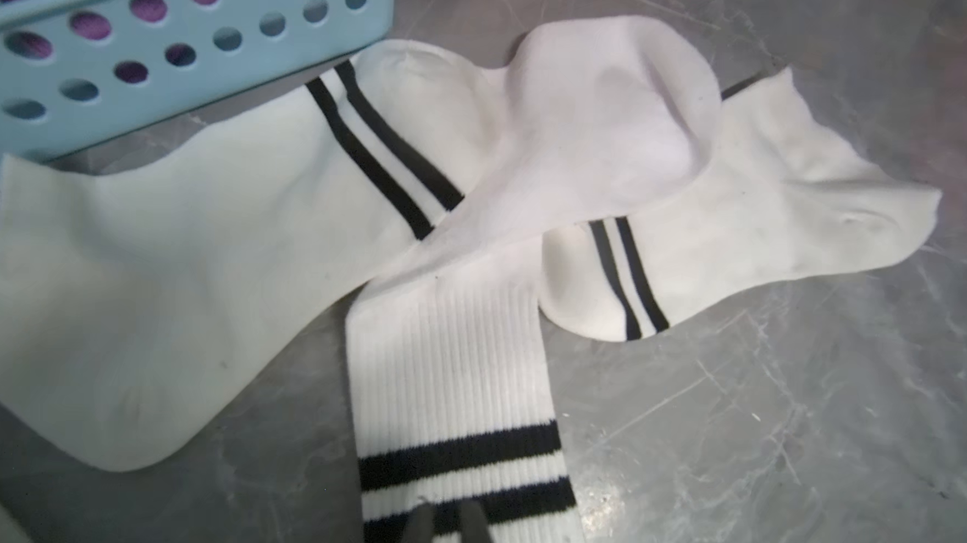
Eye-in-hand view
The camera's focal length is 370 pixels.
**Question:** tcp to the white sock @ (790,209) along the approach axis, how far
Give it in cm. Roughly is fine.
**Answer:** 10 centimetres.

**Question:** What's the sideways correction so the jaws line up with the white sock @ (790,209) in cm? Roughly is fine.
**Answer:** Right 15 centimetres.

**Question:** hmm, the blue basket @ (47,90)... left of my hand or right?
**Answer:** Left.

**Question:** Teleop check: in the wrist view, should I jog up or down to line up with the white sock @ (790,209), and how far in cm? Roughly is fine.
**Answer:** Up 5 centimetres.

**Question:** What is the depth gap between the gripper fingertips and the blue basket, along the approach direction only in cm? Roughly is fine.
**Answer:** 7 centimetres.

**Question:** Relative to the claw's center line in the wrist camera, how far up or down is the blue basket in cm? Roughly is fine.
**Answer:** Up 9 centimetres.

